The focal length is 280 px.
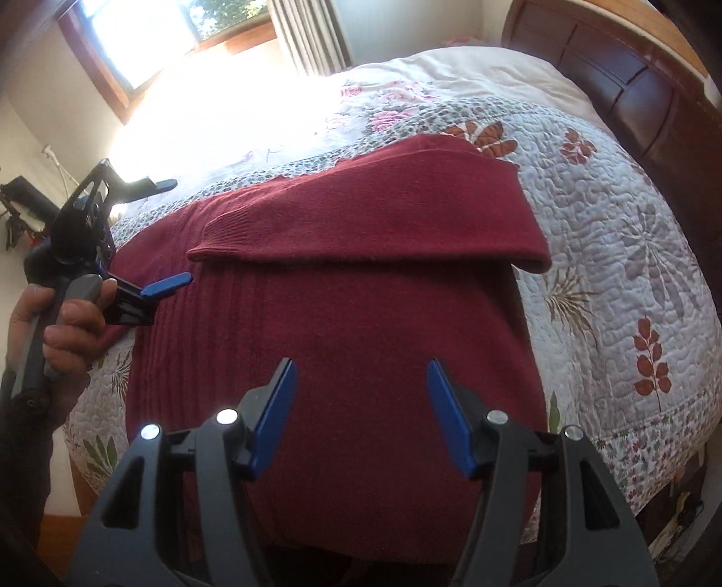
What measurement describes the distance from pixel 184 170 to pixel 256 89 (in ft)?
3.08

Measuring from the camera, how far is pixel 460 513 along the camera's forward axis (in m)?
0.16

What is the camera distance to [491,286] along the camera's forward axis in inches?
8.96

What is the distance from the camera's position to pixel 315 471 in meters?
0.17

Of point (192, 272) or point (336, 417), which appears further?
point (192, 272)

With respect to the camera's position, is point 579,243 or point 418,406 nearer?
point 418,406

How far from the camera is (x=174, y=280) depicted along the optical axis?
23.5 cm

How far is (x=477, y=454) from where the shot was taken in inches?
2.53

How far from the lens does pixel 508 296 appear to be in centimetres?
22.6

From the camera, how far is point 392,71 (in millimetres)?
774

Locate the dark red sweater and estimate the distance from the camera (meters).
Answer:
[361, 307], 0.216 meters

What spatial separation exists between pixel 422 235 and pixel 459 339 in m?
0.10

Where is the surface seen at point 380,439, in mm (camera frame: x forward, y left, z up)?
(180, -13, -104)

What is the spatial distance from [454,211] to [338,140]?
1.899ft

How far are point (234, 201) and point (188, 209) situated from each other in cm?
11.1

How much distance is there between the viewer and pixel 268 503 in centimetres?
17.1

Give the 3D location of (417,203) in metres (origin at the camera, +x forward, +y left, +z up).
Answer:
(0.246, -0.052, 0.085)

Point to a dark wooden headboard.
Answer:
(632, 76)

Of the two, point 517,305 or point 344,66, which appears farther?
point 344,66
